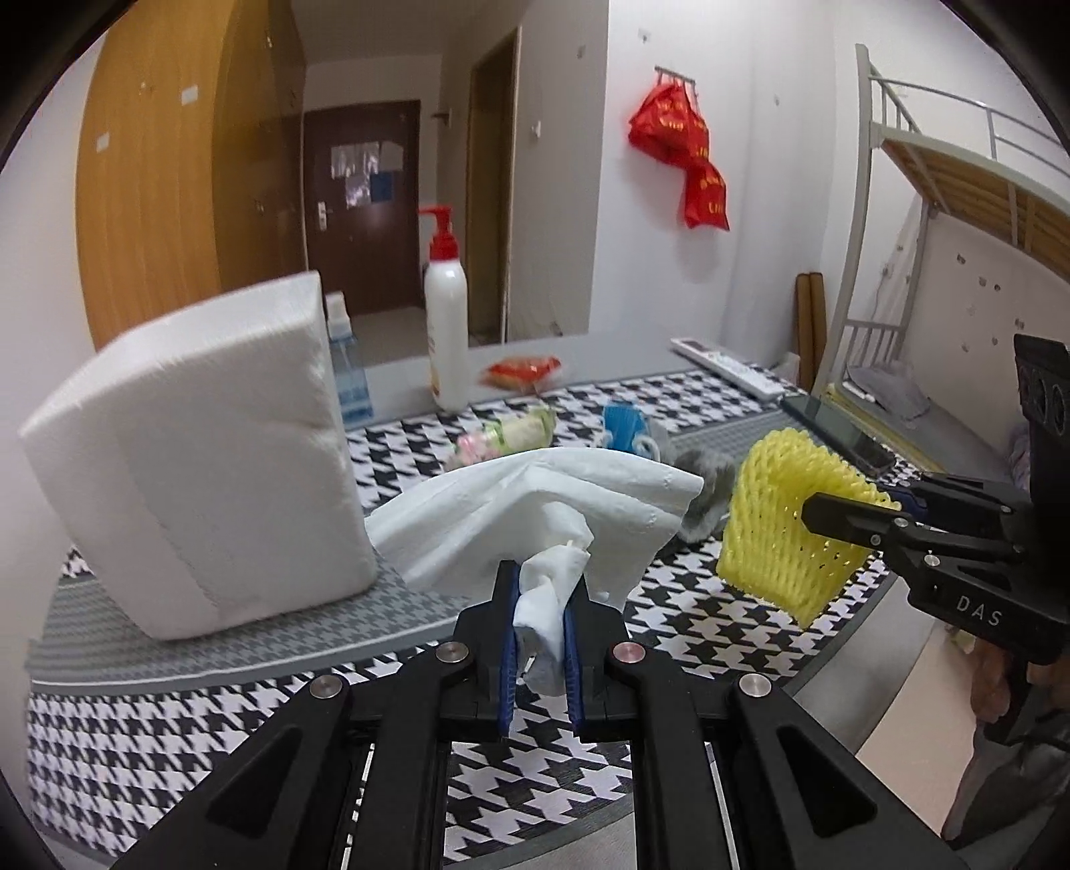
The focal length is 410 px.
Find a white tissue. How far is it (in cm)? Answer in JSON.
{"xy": [566, 512], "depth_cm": 11.4}
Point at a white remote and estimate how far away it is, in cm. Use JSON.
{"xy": [752, 382], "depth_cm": 46.9}
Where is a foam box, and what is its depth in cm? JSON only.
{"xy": [191, 457], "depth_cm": 12.9}
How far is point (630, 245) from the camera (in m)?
1.328
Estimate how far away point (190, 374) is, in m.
0.114
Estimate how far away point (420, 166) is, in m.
2.819
